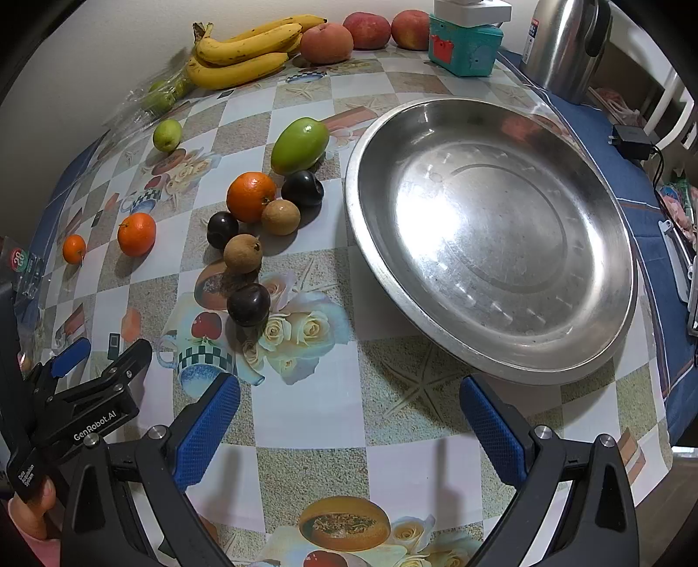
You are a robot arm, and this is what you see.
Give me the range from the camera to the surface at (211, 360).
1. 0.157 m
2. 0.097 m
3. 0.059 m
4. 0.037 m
1
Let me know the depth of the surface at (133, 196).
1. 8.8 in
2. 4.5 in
1
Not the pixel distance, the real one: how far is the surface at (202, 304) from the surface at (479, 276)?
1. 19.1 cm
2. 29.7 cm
1
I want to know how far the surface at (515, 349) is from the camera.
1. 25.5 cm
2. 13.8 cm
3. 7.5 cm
2
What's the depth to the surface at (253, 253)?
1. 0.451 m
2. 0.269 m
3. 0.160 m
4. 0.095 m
3
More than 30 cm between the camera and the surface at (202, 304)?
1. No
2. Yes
1
